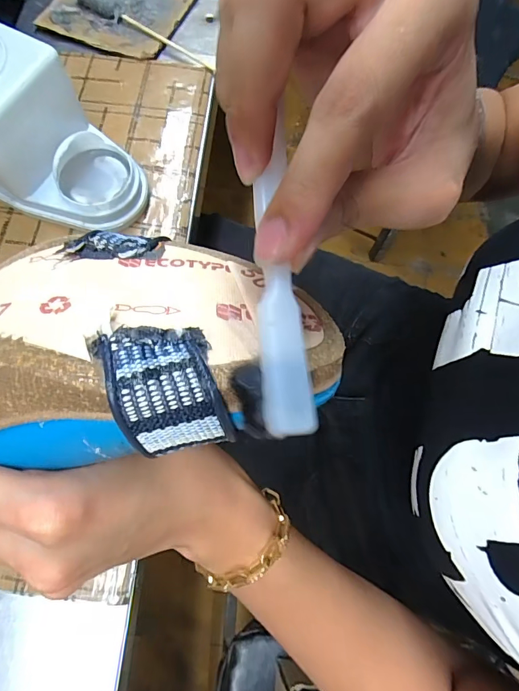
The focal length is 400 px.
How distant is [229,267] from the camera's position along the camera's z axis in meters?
0.17

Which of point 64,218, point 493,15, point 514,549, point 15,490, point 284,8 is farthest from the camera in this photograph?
point 493,15

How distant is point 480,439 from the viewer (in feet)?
0.63

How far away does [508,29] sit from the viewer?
2.528 feet

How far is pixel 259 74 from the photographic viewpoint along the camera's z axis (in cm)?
9.9

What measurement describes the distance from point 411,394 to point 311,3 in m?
0.22

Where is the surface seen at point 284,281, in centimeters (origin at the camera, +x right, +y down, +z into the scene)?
(0.6, -2.0, 11.7)

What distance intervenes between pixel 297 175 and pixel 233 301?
55mm

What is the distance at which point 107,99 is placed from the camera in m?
0.39

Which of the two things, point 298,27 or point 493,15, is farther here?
point 493,15

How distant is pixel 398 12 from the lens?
0.332ft

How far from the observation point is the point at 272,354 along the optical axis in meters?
0.11

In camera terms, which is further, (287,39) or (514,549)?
(514,549)

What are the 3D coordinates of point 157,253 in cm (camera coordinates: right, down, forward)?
(-4.5, -4.0, 16.5)

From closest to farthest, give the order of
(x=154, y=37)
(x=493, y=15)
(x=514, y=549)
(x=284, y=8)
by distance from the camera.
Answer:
(x=284, y=8)
(x=514, y=549)
(x=154, y=37)
(x=493, y=15)

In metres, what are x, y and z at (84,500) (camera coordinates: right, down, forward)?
(-0.063, 0.053, 0.140)

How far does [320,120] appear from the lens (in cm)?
10.5

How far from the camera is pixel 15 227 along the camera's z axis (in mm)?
342

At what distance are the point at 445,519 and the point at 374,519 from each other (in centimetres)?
17.5

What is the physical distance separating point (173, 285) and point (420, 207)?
0.295 ft

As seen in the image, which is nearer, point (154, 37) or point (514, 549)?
point (514, 549)

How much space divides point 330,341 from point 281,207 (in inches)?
2.21

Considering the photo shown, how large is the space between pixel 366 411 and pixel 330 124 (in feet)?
0.98
